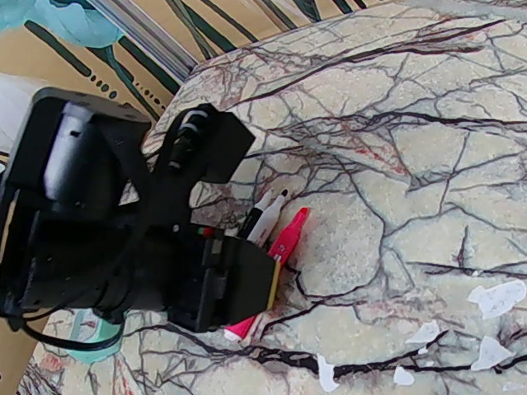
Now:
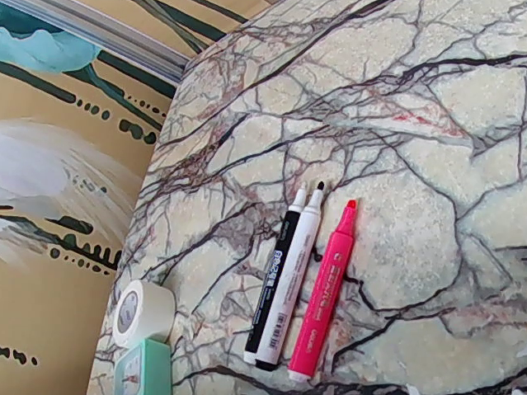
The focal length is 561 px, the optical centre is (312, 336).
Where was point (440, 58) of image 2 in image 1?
[405, 110]
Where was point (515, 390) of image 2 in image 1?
[398, 367]
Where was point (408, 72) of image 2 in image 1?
[377, 116]
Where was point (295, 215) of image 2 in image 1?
[258, 212]
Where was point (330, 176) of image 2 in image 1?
[293, 187]
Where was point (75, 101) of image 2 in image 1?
[90, 76]
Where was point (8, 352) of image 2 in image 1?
out of view
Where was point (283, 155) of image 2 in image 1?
[260, 163]
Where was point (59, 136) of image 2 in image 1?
hidden
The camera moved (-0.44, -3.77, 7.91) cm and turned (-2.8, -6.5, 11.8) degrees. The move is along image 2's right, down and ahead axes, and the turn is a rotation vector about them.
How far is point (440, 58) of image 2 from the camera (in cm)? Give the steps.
Match in image 1: (405, 110)
Lens distortion: too large to triangulate
Estimated depth ~ 34.0 cm
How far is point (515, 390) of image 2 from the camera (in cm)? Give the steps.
Match in image 1: (398, 367)
Lens distortion: too large to triangulate
Estimated depth ~ 24.8 cm
